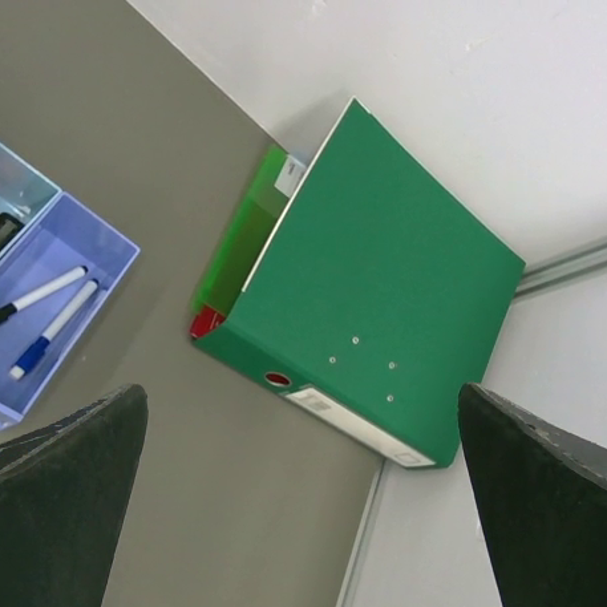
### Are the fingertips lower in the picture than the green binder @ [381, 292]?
Yes.

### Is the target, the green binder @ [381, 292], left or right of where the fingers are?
Right for the green binder @ [381, 292].

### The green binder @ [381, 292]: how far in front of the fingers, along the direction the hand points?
Looks like 0.301 m.

